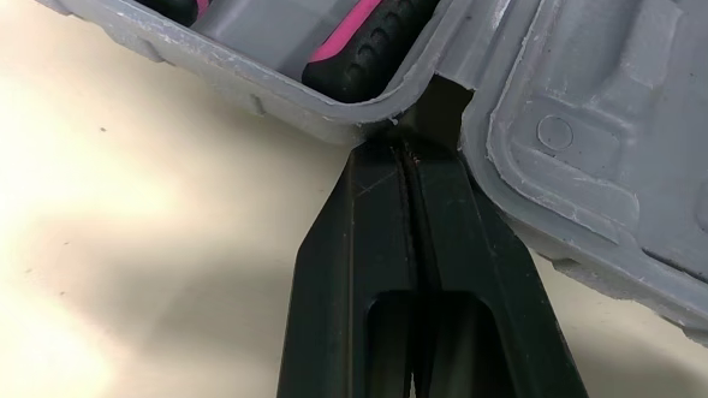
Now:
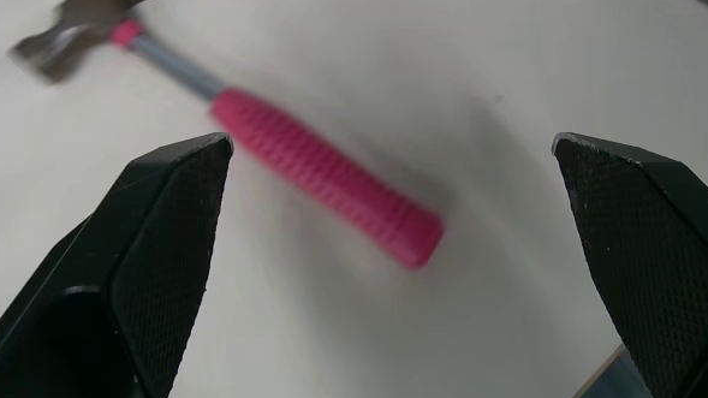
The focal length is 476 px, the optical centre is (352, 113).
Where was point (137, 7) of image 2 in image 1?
out of view
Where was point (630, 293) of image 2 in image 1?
on the gripper
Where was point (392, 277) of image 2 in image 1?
out of view
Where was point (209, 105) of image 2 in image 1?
out of view
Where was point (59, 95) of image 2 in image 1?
out of view
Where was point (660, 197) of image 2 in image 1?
on the gripper
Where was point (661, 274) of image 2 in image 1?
on the gripper
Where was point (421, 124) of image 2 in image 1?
out of view
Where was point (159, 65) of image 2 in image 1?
out of view
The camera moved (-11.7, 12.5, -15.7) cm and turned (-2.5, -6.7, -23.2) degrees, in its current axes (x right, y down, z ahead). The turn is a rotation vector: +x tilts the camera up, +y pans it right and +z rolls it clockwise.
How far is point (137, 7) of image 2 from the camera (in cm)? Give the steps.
In image 1: out of view, so can't triangulate
Depth ≈ 20.0 cm
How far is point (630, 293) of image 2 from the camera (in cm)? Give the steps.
In image 1: it moves with the camera, so can't triangulate
Depth ≈ 7.4 cm
